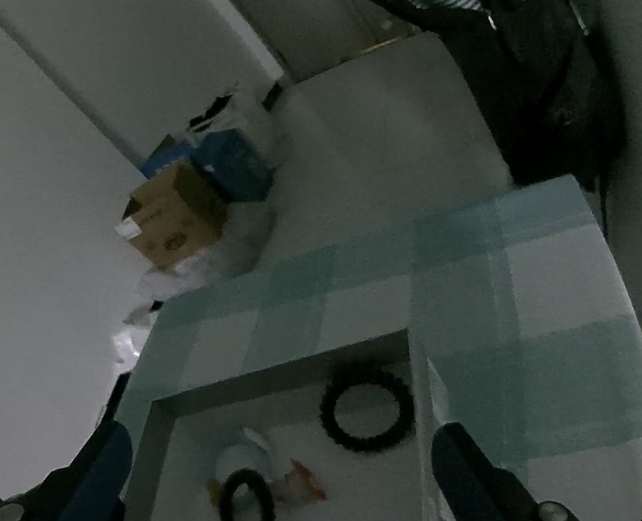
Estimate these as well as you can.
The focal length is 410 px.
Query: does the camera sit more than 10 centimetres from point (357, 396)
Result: Yep
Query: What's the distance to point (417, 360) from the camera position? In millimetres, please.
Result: About 169 millimetres from the camera.
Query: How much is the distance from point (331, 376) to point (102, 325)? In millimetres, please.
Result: About 1076 millimetres.
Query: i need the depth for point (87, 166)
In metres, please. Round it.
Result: It's roughly 1.13 metres from the lens.
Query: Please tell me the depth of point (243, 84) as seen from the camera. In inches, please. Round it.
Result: Point (243, 84) sits about 62 inches away.
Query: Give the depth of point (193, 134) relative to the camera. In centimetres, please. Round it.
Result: 143 centimetres.
